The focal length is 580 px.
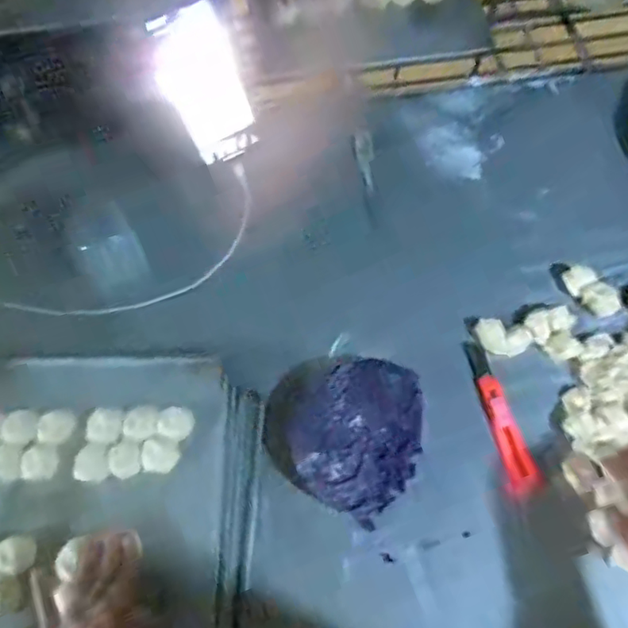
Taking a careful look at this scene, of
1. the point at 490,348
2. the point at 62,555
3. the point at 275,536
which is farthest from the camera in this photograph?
the point at 490,348

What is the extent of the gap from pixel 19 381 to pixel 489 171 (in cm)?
67.2

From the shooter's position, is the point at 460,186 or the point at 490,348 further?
the point at 460,186

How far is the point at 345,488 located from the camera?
23.36 inches

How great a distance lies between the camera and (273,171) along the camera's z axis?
0.832m

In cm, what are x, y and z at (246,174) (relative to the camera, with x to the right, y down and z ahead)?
(-9.6, -19.7, 82.0)

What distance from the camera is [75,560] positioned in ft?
1.782

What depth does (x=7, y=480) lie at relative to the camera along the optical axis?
0.583 metres

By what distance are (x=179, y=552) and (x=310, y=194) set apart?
503mm

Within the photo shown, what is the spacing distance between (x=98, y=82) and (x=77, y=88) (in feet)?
0.099

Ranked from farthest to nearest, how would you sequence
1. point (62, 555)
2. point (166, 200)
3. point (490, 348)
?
point (166, 200), point (490, 348), point (62, 555)

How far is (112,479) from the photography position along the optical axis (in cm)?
59.0

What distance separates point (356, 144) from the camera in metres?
0.838

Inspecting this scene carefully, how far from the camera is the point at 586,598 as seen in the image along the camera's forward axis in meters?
0.574

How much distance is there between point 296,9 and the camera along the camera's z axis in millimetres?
823

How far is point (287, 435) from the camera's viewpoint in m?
0.618

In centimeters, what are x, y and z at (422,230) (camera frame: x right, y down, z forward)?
(15.3, -11.7, 82.8)

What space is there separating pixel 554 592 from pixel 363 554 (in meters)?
0.191

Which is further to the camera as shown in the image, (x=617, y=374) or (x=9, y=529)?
(x=617, y=374)

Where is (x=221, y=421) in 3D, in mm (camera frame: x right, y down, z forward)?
(-101, 118, 626)

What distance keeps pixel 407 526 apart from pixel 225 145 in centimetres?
46.0

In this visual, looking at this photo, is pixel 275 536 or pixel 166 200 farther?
pixel 166 200

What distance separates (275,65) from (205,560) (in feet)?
2.139
